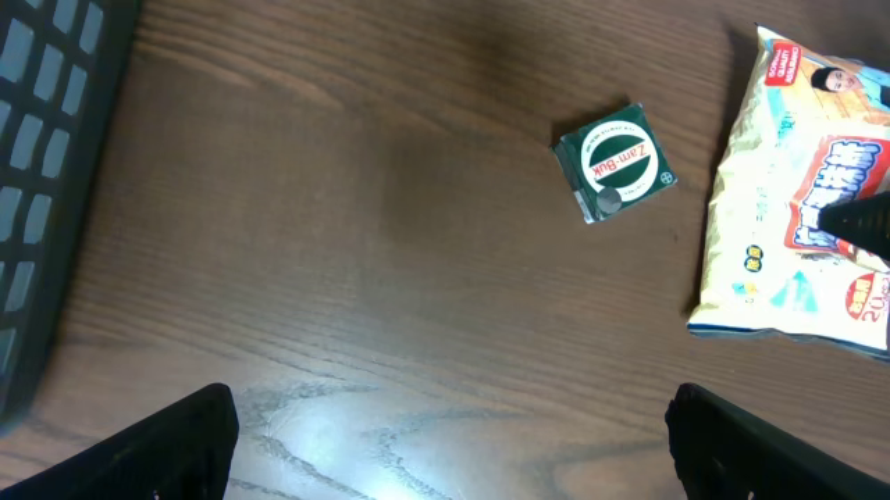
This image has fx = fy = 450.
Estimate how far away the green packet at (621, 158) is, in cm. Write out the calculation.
True span ≈ 6.6 cm
Opposite edges: (570, 184), (656, 142)
Apparent span = √((656 - 570)² + (184 - 142)²) = 96 px
Depth = focal length × true span / apparent span = 450 × 6.6 / 96 = 30.9 cm
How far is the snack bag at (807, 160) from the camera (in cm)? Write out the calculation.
True span ≈ 19.0 cm
Opposite edges: (788, 331), (820, 54)
Apparent span = √((820 - 788)² + (331 - 54)²) = 279 px
Depth = focal length × true span / apparent span = 450 × 19.0 / 279 = 30.6 cm
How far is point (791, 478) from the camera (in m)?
0.061
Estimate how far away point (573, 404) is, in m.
0.317
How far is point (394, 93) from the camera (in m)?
0.316
